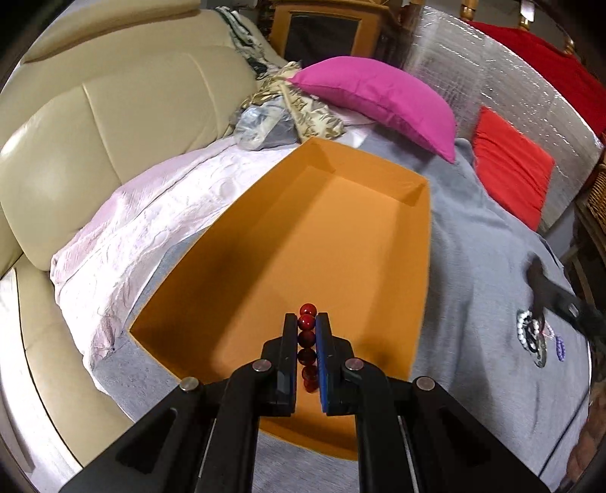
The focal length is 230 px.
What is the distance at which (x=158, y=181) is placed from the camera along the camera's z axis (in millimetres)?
316

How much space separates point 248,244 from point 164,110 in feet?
1.058

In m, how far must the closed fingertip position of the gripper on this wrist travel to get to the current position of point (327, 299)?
0.101

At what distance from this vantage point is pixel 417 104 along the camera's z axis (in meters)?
0.340

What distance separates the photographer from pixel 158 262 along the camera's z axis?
0.232 m

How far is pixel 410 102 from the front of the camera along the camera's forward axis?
0.340 metres

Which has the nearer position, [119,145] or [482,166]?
[119,145]

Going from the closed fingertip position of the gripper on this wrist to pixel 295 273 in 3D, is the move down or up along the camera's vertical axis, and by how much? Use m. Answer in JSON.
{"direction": "up", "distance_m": 0.021}

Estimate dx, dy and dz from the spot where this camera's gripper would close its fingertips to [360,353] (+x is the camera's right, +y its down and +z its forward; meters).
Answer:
(0.054, 0.051, 0.069)

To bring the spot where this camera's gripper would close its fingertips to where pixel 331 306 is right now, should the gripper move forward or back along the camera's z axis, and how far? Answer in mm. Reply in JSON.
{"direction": "forward", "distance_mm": 94}

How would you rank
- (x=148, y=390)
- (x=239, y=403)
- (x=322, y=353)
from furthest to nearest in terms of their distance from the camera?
1. (x=148, y=390)
2. (x=322, y=353)
3. (x=239, y=403)

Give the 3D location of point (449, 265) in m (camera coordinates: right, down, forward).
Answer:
(0.212, 0.007, 0.288)

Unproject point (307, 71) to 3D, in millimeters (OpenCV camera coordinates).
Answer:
(11, -428, 397)

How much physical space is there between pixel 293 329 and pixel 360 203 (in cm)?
27.6

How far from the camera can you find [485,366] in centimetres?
20.1

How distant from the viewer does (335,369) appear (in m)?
0.074

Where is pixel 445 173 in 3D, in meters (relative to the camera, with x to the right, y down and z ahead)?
(0.335, -0.206, 0.445)

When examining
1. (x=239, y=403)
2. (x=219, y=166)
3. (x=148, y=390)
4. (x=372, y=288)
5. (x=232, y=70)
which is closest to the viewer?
(x=239, y=403)

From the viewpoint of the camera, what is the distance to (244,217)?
247mm

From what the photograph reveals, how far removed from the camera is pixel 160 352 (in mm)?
165

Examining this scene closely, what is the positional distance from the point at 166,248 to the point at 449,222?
43.1cm

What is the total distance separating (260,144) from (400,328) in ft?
1.339

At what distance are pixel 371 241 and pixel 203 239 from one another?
0.650 ft

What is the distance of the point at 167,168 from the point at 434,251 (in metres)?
0.454

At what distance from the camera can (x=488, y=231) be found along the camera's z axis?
1.255 feet

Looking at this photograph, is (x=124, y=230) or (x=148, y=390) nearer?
(x=148, y=390)

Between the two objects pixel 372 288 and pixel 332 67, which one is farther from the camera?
pixel 332 67
